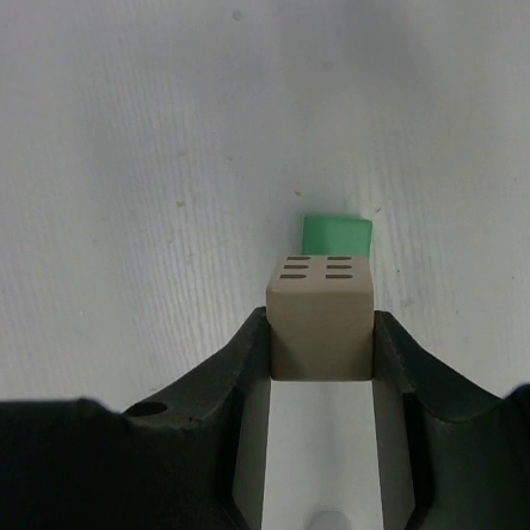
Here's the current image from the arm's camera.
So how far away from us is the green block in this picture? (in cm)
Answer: 21.5 cm
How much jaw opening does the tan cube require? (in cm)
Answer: 3.0 cm
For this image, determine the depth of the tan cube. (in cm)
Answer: 13.2 cm
